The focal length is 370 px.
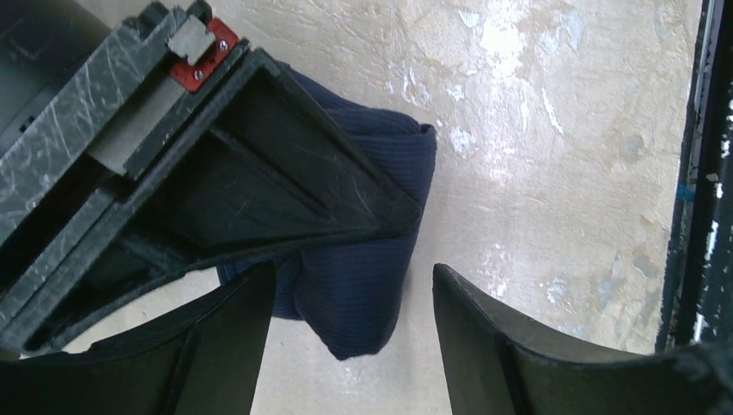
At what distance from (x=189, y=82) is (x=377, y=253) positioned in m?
0.08

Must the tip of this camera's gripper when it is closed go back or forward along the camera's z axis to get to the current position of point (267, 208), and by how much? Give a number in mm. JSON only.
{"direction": "back", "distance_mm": 27}

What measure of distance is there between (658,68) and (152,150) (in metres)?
0.21

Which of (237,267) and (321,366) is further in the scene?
(321,366)

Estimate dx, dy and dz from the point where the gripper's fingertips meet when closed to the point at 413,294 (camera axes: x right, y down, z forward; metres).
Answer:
(0.028, 0.017, 0.035)

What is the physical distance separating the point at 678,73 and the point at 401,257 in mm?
154

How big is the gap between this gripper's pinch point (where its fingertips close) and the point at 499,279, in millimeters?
78

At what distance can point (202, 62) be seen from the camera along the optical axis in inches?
3.57

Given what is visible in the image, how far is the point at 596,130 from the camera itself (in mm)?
173

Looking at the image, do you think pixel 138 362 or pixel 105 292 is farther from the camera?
pixel 105 292

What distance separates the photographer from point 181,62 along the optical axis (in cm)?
8.9

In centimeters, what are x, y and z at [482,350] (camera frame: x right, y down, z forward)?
(2.5, 3.2, 8.4)

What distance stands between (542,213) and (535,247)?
0.055ft

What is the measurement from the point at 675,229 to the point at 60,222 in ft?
0.80

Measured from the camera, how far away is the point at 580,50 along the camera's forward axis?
16.8 centimetres

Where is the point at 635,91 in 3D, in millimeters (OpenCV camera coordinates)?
(122, -54, 170)

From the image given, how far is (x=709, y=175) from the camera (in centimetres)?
17.3

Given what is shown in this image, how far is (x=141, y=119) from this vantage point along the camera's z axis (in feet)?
0.30

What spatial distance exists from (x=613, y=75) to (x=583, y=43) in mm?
20

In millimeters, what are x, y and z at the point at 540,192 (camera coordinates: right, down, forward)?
(80, -8, 177)

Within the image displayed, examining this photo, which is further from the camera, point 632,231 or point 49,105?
point 632,231

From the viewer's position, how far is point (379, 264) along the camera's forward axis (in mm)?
139

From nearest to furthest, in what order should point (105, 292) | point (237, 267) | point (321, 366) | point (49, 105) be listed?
point (49, 105), point (105, 292), point (237, 267), point (321, 366)

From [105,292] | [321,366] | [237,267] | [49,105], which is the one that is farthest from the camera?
[321,366]

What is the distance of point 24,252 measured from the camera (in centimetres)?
9.4

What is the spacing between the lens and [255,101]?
0.345 feet

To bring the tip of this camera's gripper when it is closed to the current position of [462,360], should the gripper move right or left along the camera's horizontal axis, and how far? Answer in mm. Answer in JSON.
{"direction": "right", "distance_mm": 32}
